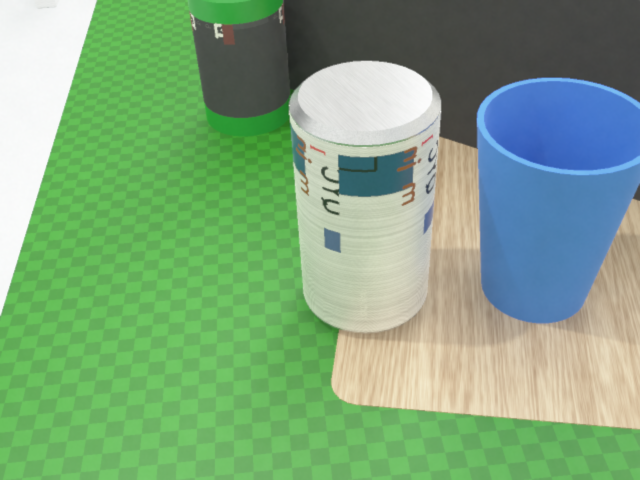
How distant is the cup located at (x=549, y=207) from point (x=508, y=270)? Use cm. Reply in plain English.

That's roughly 5.1 centimeters.

Which is farther away in this picture, point (x=450, y=15) or point (x=412, y=83)? Reply in plain English.

It's point (x=450, y=15).

Please compute the straight-line distance between point (x=129, y=95) and the can located at (x=365, y=192). Use cm. Reply in plain English.

Looks like 31.4 centimeters.

